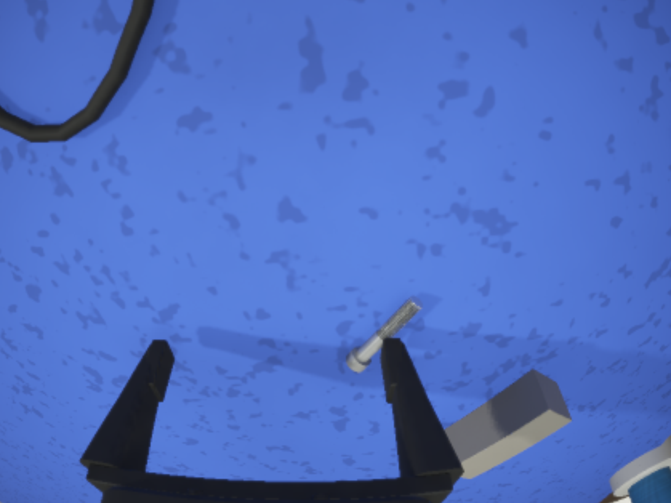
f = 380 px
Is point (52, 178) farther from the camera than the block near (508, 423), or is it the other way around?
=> The block near (508, 423).
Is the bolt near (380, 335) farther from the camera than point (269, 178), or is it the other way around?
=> The bolt near (380, 335).
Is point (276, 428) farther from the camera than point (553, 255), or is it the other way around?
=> Point (276, 428).
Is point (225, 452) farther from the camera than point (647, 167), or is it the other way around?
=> Point (225, 452).
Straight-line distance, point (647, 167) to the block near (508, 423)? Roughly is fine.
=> 13 cm.
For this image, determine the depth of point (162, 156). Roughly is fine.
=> 10 cm.
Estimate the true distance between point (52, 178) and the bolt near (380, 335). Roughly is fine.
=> 13 cm.
